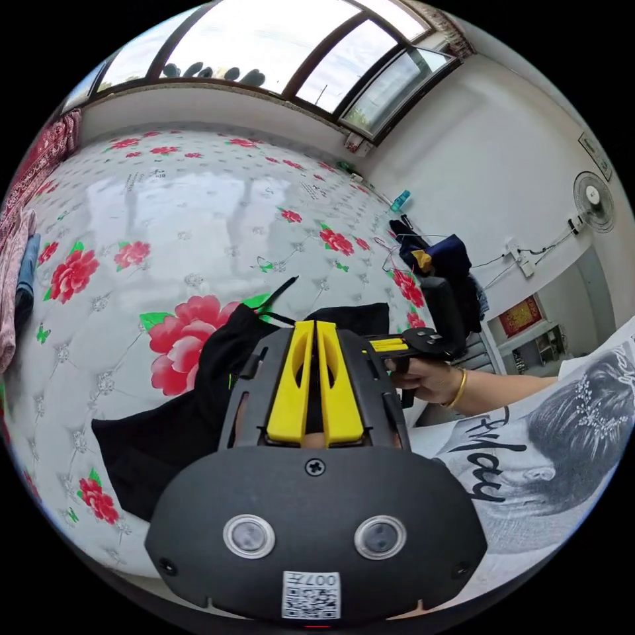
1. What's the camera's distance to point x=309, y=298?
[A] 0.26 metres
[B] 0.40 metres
B
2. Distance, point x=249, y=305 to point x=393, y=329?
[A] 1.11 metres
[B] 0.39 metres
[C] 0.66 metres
B
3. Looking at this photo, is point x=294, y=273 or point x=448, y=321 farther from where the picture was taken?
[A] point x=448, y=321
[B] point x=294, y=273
B
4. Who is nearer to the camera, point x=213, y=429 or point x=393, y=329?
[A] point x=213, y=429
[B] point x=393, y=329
A
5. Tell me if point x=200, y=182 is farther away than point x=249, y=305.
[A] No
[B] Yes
B
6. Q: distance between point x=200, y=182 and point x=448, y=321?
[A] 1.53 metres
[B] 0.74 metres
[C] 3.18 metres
B
